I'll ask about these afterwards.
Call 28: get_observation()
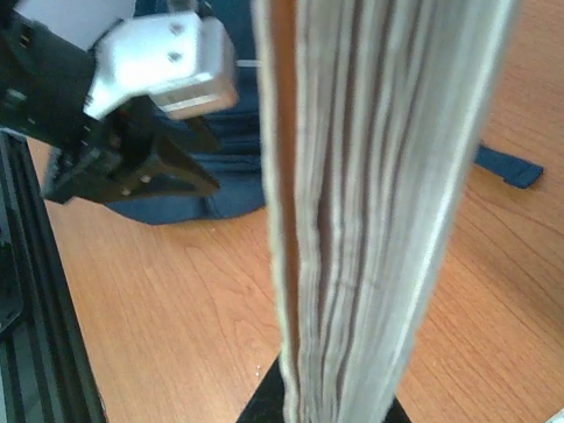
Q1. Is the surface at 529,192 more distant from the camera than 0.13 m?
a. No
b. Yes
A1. b

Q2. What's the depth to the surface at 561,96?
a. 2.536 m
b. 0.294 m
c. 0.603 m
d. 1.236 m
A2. b

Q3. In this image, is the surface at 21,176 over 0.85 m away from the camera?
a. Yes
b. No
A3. b

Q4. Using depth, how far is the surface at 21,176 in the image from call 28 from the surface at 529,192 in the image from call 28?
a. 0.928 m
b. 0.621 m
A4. b

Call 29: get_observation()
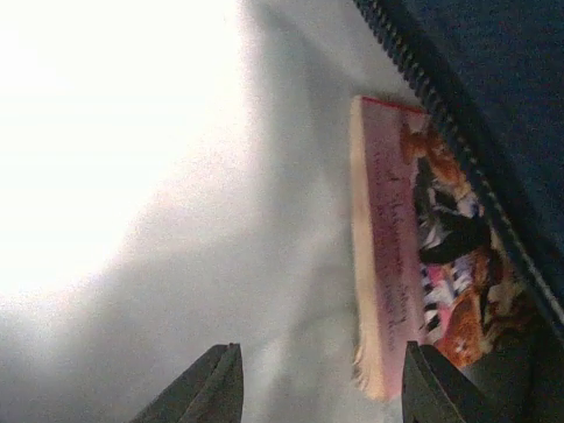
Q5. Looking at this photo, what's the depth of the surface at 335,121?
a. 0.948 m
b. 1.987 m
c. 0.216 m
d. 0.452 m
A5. c

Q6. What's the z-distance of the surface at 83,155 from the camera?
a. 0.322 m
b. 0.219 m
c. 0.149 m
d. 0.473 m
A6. c

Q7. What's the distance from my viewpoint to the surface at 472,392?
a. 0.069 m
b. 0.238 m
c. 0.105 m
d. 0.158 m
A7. a

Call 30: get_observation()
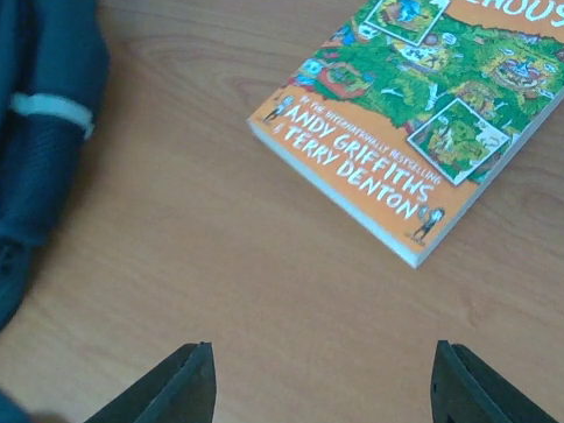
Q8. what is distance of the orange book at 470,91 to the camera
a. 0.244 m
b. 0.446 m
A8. a

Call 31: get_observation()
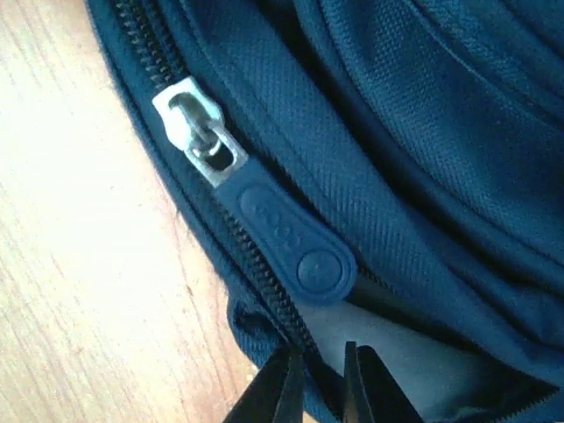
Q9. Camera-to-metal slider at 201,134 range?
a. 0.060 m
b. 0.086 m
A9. b

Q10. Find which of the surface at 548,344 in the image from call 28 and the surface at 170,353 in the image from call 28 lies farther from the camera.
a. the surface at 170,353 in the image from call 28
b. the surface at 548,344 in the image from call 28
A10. a

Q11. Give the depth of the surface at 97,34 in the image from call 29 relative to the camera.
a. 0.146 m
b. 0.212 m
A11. a

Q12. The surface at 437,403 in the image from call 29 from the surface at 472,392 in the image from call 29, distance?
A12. 0.006 m

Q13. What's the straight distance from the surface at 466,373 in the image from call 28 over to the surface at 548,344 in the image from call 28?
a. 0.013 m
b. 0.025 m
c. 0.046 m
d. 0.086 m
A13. c

